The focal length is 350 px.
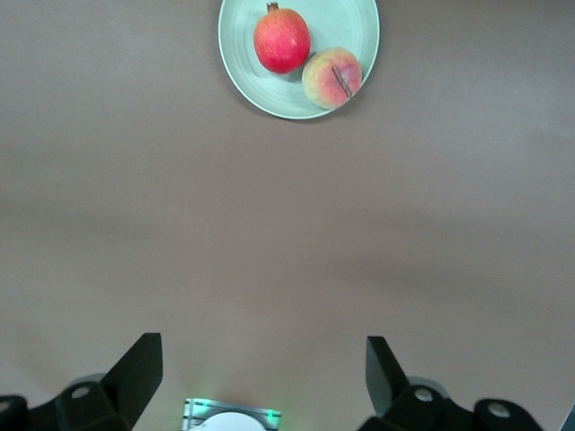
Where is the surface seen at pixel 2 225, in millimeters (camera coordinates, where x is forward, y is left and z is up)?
(591, 493, -15)

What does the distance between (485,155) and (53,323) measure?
81.8 centimetres

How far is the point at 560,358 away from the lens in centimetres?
65.5

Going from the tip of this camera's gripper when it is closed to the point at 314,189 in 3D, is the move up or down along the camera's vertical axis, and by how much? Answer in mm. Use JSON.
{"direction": "up", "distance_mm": 105}

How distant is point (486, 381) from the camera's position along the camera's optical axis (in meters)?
0.671

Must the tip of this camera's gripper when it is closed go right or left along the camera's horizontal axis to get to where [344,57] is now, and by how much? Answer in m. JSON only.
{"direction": "right", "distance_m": 0.083}

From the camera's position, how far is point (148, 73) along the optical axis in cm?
52.3

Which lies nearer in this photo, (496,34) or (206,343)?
(496,34)

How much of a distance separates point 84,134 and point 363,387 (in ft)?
2.218

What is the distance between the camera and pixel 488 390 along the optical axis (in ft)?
2.218

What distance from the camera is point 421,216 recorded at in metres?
0.582

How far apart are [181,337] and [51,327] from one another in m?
0.245

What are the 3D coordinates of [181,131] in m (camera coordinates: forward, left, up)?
(0.546, 0.170, 0.135)

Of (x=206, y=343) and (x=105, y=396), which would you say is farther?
(x=206, y=343)

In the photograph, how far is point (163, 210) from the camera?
22.92 inches

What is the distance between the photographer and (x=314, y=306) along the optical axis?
0.631 metres

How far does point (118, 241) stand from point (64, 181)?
0.130m

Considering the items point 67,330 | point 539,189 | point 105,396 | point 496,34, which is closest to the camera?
point 105,396

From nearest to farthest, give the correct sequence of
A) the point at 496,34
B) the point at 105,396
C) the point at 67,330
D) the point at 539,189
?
the point at 105,396, the point at 496,34, the point at 539,189, the point at 67,330

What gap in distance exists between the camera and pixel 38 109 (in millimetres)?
537

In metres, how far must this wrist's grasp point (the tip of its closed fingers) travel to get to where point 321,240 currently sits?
0.437

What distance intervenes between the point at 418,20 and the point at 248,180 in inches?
13.69

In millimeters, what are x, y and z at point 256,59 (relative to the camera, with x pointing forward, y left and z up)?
(512, 49, 232)

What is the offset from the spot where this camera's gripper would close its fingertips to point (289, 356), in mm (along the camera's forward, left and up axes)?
(498, -11, -208)

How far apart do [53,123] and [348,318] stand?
592 mm

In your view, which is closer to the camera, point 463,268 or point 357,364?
point 463,268

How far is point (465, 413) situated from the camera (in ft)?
0.338
